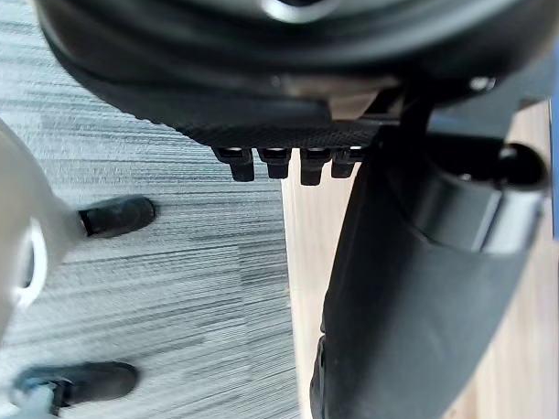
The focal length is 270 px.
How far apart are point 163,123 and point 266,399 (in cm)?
74.6

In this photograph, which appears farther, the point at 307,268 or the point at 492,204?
the point at 307,268

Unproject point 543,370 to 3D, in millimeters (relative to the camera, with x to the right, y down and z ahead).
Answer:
(281, 171, 263)

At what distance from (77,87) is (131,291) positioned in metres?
0.386

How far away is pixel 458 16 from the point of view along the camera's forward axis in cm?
3.8

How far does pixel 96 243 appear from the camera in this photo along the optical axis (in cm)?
52.2

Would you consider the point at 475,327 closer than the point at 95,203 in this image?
Yes

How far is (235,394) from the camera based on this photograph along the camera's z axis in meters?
0.610

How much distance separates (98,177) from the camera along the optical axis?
52.8 centimetres

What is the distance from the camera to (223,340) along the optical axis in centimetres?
60.6

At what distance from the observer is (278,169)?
0.147 metres

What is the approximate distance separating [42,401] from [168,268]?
0.278 meters

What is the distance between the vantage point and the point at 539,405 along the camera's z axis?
0.260 metres

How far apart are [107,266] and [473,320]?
1.988 feet

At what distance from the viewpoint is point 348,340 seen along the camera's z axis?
62 mm

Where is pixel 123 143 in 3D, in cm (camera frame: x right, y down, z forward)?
(-29.7, -12.6, 54.6)

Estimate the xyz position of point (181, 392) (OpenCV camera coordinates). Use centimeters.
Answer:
(-20.5, 38.4, 56.6)

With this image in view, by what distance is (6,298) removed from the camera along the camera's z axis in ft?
0.767

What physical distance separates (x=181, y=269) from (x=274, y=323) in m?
0.256

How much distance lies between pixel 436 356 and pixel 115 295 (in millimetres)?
604
